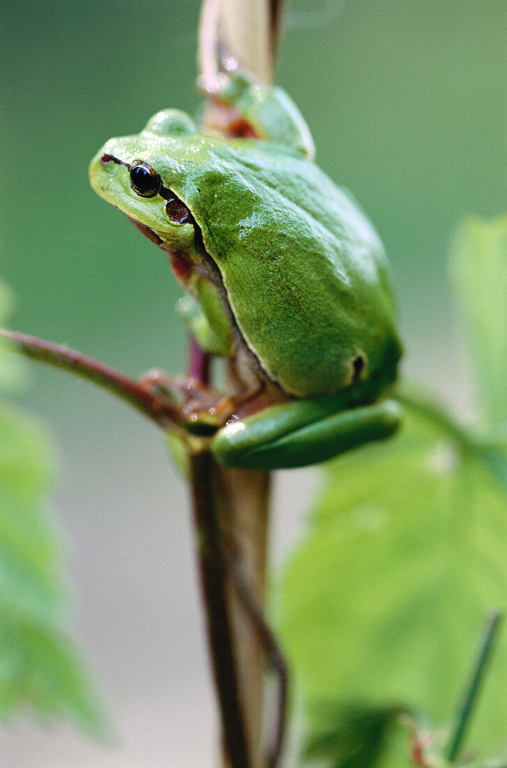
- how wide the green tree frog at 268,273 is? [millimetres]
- I'd estimate 21 mm.
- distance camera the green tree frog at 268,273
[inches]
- Around 5 in.
